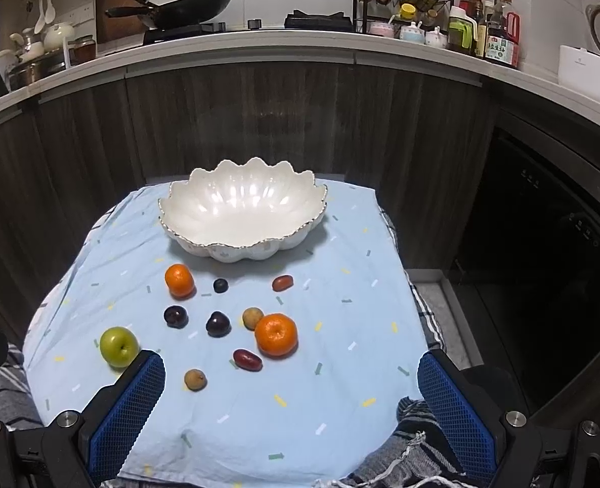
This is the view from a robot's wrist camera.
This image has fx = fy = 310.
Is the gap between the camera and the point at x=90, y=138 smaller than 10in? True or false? False.
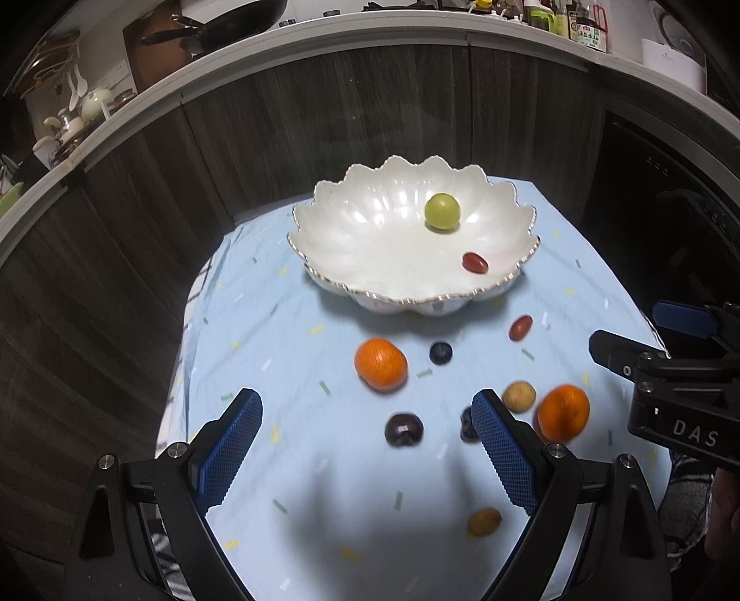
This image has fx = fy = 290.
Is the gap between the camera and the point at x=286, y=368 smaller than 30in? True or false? True.
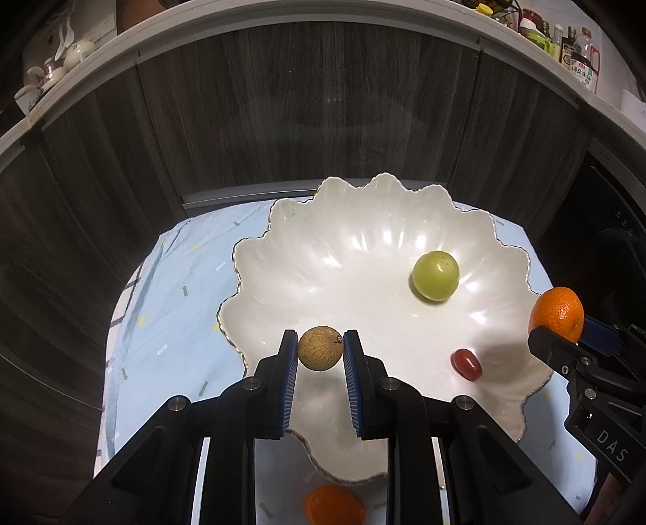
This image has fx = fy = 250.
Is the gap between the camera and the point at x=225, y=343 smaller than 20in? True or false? True.
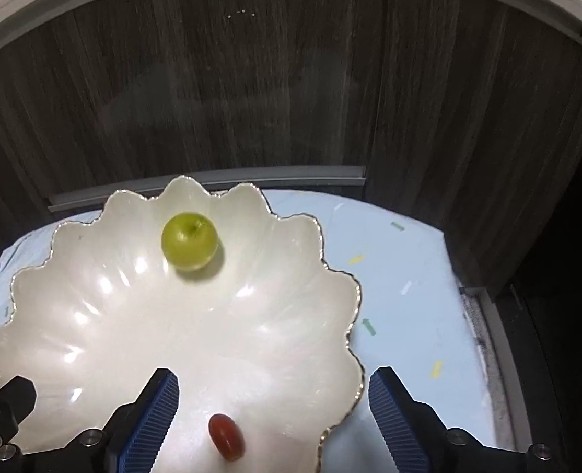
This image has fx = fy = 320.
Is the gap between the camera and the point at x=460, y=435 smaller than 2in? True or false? False.
